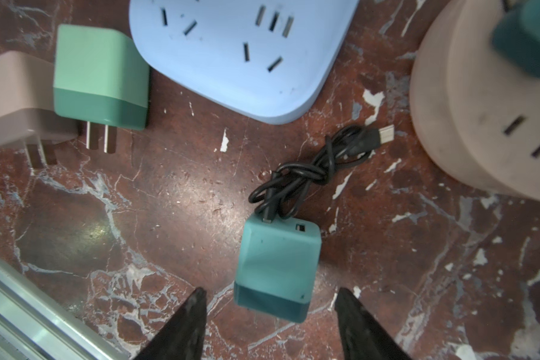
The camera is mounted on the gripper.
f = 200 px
### Please tell me if, in the camera image, the end effector must shift up or down to be aimed at the green adapter at pixel 101,68.
Up

### the 3d offset from hand to the socket at pixel 251,53 in hand frame
No need to be exact. Don't use digits.
One centimetre left; nine centimetres up; four centimetres forward

### How far forward is the green adapter at pixel 101,68, measured from the fingertips along where the gripper points? No need to be exact. Don't use digits.
Six centimetres

### how far r the fingers from the teal adapter at pixel 279,245
No need to be exact. Don't use digits.
Two centimetres

### can u tell if the green adapter at pixel 101,68 is left or right of gripper
Left

